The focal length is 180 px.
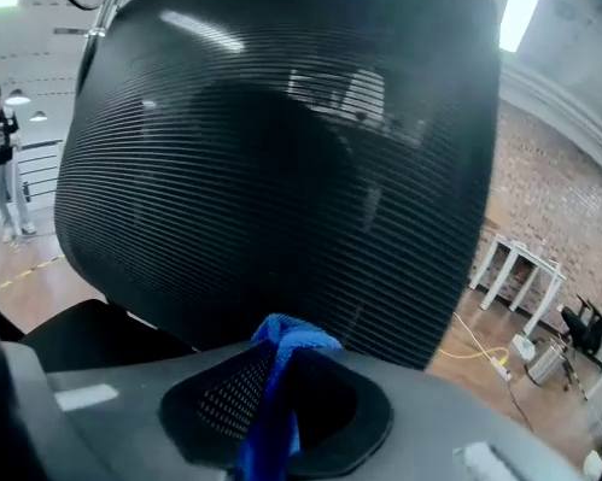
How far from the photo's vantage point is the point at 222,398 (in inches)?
2.26

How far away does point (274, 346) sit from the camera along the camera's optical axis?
9.2 centimetres

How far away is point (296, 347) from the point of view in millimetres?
92

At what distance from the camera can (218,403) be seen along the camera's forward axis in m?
0.06

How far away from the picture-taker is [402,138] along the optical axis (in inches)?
4.61

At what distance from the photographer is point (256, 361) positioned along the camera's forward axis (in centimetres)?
8.1

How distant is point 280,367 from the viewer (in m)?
0.09

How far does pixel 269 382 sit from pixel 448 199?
17.7cm

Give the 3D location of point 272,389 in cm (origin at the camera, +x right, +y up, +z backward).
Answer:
(-1.5, -9.0, -8.9)

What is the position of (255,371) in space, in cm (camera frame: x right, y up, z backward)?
(-2.3, -6.9, -8.0)

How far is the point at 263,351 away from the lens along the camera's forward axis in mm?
87

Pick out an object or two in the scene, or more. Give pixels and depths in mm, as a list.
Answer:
- blue cloth (276, 410): 86 mm
